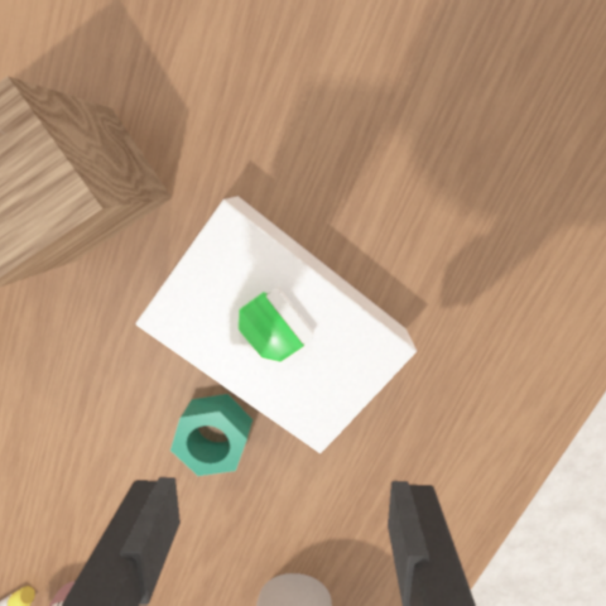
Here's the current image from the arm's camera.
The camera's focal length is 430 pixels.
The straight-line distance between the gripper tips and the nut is 4.9 inches.
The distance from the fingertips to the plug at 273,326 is 3.0 inches.
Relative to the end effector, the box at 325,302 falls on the right.
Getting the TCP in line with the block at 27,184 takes 3.6 inches left and 3.9 inches up.
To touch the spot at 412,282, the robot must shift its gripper 2.4 inches right, 1.8 inches up and 4.2 inches forward.
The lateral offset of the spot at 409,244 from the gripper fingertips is 2.3 inches right.
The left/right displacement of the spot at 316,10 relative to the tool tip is 0.4 inches right.
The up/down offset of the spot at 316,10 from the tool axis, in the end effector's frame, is 6.8 inches up.
